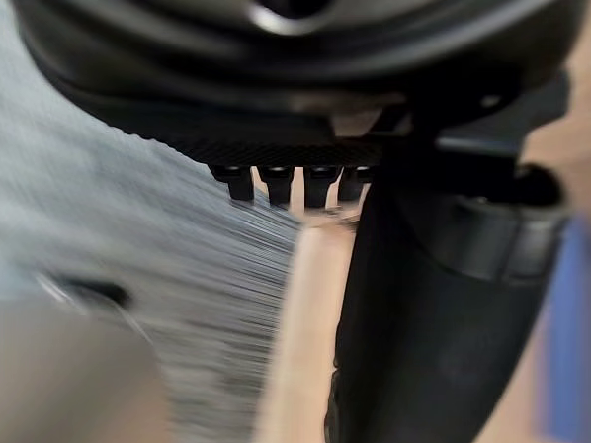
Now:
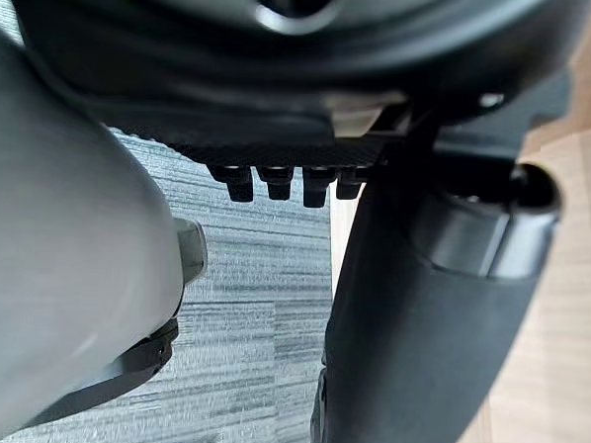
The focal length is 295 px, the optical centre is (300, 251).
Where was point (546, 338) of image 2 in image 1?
hidden
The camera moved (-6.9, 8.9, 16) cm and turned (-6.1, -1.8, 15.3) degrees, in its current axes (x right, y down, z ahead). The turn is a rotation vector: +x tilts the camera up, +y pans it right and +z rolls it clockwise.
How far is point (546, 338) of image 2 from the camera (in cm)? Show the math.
In image 1: hidden, so can't triangulate
Depth by eye ≈ 52.6 cm
